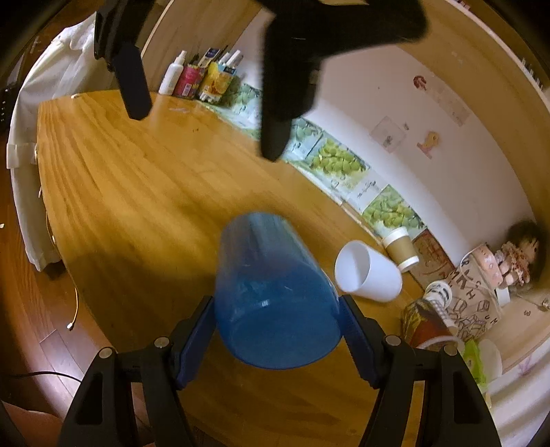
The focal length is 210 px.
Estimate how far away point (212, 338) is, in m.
0.134
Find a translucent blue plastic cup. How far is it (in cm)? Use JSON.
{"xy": [275, 303], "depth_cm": 8.3}
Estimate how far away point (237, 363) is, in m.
0.131
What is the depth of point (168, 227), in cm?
17.5
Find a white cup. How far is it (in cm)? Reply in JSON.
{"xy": [363, 272], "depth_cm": 22.5}
